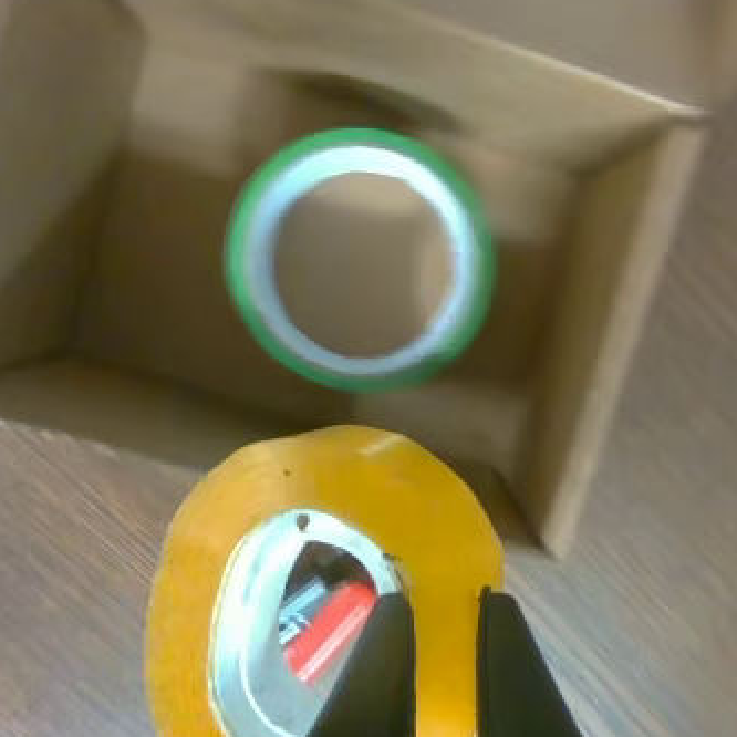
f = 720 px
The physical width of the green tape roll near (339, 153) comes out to 9.3 centimeters.
